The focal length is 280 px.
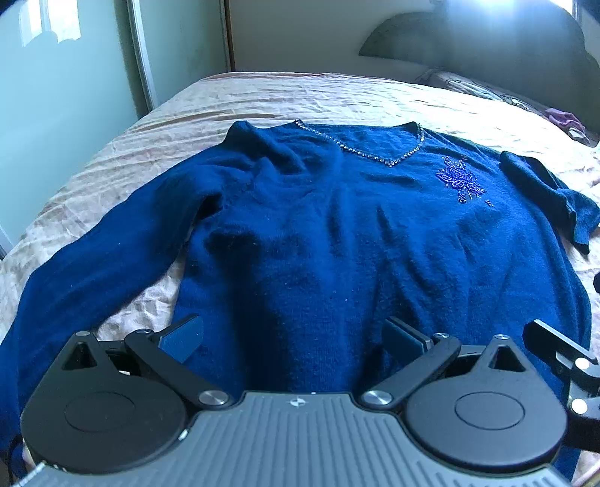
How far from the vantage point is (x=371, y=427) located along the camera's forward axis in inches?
2.00

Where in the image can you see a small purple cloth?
(566, 122)

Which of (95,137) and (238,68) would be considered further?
(238,68)

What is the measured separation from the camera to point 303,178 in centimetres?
27.3

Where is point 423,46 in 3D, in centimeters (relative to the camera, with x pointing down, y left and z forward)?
(-111.6, -69.1, 109.5)

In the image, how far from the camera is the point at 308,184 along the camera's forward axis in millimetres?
264

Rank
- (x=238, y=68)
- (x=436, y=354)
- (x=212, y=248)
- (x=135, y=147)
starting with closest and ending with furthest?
(x=436, y=354)
(x=212, y=248)
(x=135, y=147)
(x=238, y=68)

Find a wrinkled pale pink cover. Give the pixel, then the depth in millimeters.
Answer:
[293, 97], 496 millimeters

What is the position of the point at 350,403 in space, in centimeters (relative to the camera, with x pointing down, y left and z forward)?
(3.7, -1.3, 6.0)

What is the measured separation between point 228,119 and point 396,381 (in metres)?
0.457

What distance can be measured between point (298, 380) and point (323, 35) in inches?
64.58

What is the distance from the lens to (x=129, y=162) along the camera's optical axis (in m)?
0.333

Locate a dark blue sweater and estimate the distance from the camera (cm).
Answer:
[337, 232], 21.1 cm

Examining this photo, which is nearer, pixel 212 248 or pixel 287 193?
pixel 212 248

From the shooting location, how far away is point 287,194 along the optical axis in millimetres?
254

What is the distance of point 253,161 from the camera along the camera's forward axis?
30.0cm

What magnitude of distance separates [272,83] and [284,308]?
2.051 feet

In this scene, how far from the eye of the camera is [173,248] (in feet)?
0.668

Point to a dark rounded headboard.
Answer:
(487, 41)

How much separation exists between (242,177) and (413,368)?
24.4cm

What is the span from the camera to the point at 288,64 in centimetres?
135.4
